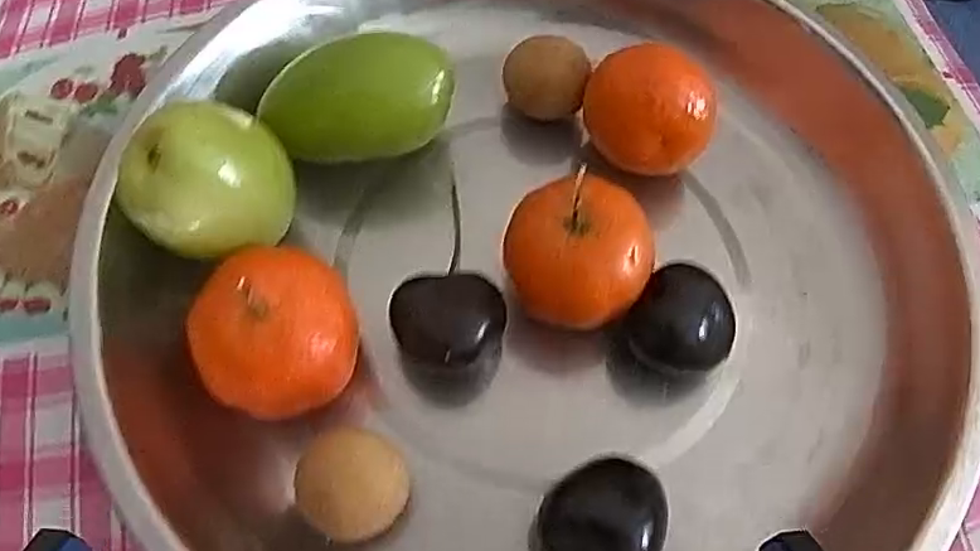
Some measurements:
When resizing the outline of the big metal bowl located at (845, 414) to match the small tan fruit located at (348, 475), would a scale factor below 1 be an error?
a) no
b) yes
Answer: a)
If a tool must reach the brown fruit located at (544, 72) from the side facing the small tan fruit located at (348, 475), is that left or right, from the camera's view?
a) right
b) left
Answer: b)
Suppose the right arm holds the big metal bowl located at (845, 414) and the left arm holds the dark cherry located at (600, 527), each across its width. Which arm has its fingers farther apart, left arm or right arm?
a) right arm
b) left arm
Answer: a)
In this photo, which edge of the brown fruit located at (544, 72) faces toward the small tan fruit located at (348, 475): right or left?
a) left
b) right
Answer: a)
